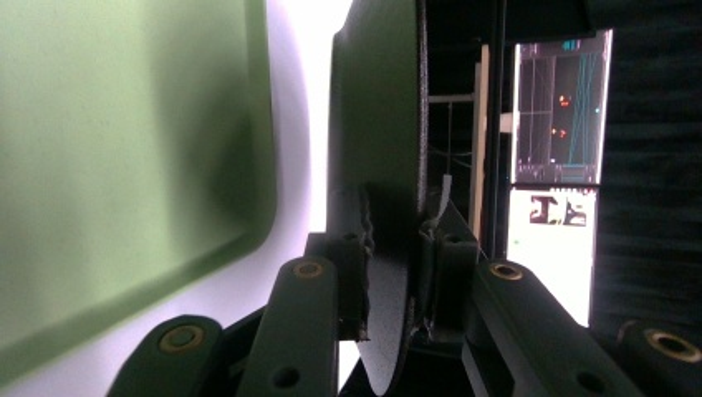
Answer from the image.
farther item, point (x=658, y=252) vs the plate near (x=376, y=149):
point (x=658, y=252)
